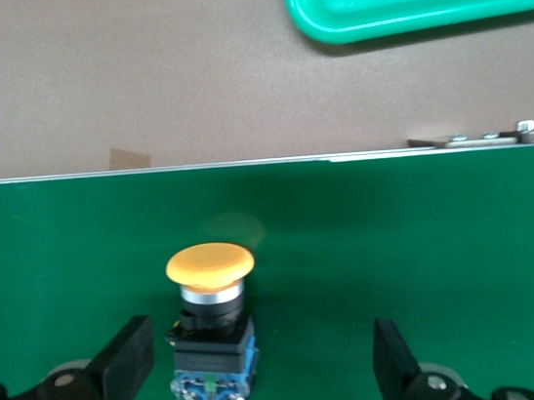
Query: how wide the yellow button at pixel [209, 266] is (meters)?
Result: 0.039 meters
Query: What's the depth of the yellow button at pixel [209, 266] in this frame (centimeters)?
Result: 17.1 centimeters
